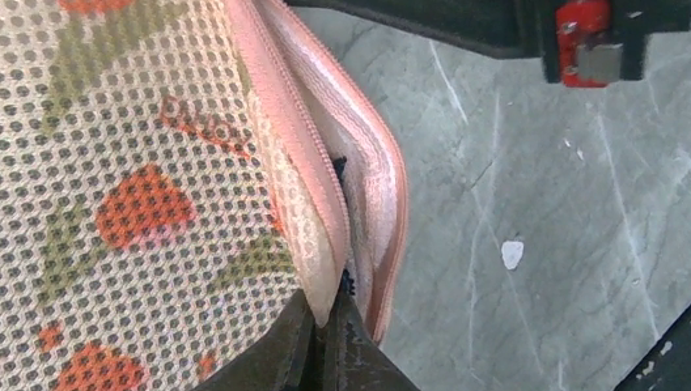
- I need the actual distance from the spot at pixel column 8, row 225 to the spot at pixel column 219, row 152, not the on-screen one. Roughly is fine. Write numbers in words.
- Five centimetres.
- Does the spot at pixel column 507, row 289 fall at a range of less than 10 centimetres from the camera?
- No.
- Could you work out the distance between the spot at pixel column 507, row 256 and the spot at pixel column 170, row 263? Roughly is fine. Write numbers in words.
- Twelve centimetres.
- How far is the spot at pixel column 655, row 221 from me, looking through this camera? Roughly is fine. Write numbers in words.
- Twenty-one centimetres.
